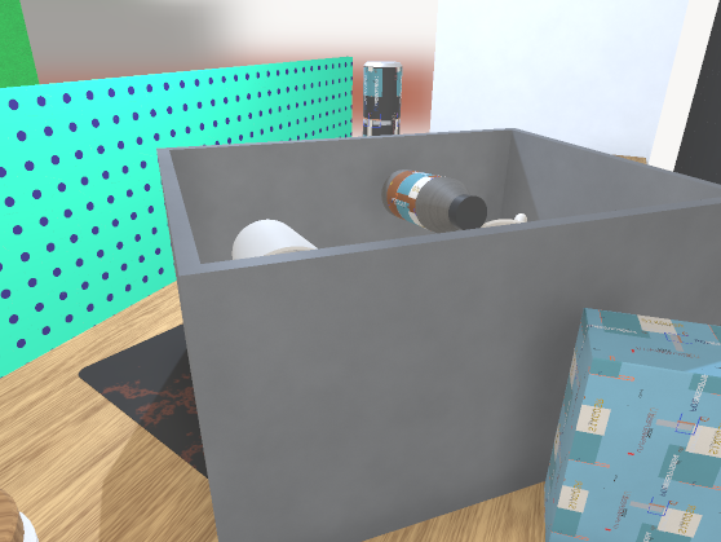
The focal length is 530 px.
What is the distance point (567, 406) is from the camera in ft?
1.17

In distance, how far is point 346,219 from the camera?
589 mm

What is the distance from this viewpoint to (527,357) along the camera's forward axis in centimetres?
35.5

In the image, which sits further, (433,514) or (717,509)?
(433,514)

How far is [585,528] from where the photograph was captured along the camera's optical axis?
0.34m

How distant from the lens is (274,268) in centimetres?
26.3

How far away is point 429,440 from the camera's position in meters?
0.35

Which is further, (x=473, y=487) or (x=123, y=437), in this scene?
(x=123, y=437)

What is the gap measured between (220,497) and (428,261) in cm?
18.2

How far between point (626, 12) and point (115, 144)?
1.32 m

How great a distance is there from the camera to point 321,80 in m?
1.63

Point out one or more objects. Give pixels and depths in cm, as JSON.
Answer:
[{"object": "bottle", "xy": [433, 202], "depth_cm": 46.3}, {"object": "can", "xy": [381, 97], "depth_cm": 72.2}, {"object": "box", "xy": [658, 445], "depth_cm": 30.3}]

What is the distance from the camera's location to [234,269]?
0.26m

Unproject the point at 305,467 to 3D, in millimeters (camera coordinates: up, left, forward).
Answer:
(-120, 33, 322)

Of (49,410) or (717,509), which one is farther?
(49,410)

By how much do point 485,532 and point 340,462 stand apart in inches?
5.16

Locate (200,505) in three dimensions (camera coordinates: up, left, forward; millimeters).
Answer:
(-176, 120, 397)

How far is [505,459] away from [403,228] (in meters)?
0.30
